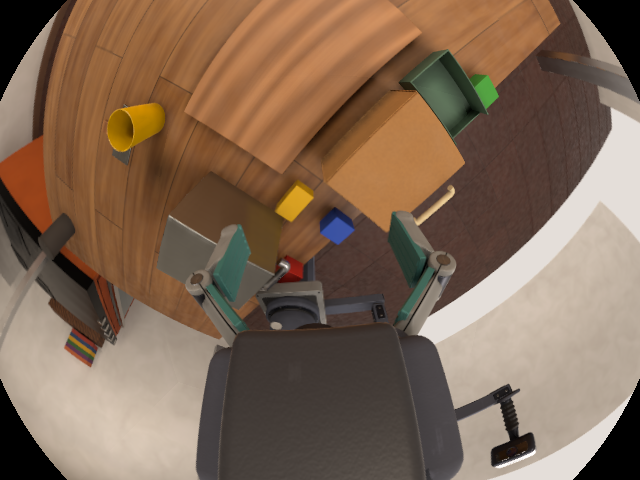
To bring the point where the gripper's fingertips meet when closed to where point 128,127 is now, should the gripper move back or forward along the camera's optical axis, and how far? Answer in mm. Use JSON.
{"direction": "forward", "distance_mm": 94}

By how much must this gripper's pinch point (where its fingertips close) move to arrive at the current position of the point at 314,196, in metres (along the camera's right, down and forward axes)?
(-0.009, -0.080, 0.269)

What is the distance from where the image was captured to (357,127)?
0.990ft

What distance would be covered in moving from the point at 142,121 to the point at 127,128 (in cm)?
7.3

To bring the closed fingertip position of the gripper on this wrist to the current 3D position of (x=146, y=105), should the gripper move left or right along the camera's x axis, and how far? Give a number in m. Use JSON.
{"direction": "left", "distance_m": 0.299}

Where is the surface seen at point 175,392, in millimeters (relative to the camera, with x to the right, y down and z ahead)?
(-1692, 1786, 1581)

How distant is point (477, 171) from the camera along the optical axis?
126.2cm

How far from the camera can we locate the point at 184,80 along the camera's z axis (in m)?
0.236

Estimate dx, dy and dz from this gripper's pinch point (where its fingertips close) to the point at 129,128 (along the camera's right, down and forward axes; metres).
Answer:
(-0.350, -0.200, 0.097)

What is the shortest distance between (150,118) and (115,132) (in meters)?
0.075

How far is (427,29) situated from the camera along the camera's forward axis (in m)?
0.192

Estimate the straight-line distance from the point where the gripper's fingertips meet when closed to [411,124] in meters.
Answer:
0.205

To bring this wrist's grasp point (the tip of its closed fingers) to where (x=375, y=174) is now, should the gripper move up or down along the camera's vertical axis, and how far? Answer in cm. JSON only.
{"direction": "up", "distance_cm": 8.4}

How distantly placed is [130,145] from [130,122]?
0.286 feet

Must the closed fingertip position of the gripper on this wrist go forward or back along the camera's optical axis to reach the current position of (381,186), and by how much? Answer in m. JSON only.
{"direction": "forward", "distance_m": 0.146}

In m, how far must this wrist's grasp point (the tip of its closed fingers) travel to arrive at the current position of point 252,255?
0.195

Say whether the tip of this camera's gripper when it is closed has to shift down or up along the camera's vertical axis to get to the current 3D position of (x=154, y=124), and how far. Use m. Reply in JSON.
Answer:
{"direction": "up", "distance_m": 0.196}

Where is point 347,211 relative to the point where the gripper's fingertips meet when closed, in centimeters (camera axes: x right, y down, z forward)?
(5.9, -5.4, 29.4)

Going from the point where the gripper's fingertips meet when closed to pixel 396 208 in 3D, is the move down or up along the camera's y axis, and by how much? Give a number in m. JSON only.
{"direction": "up", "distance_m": 0.043}

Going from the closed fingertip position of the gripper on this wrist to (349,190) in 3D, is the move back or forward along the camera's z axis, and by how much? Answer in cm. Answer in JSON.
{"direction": "forward", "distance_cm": 14.9}
